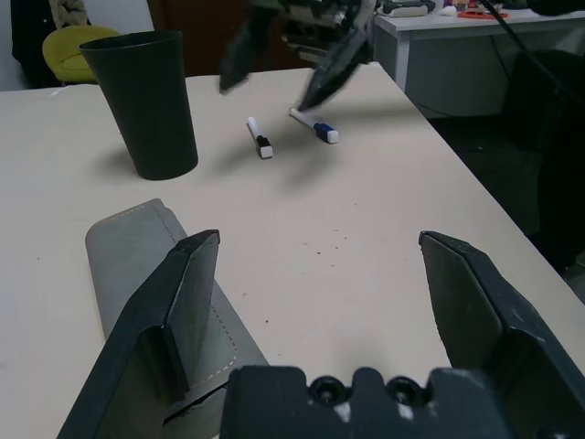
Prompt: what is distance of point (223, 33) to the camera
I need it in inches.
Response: About 70.4 in.

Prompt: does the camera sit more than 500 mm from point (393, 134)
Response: No.

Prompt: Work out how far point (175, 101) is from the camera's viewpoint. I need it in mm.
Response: About 314 mm.

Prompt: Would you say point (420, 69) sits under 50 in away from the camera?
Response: No.

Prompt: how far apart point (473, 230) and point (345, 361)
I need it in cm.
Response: About 13.4 cm.

